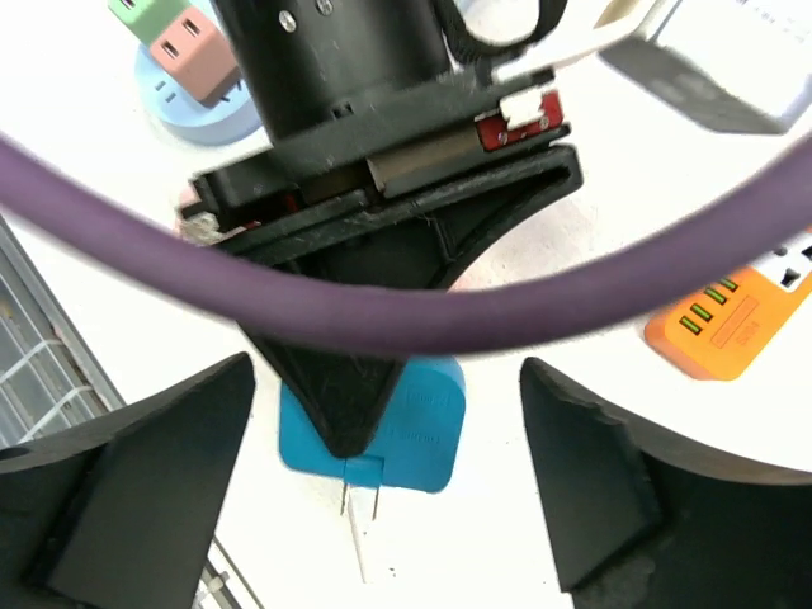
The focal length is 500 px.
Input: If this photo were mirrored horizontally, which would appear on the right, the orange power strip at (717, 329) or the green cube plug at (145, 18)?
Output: The green cube plug
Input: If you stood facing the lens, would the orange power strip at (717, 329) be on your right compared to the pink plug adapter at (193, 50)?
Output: No
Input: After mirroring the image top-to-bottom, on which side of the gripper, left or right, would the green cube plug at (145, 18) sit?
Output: Left
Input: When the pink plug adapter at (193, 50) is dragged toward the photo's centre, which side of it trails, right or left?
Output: Left
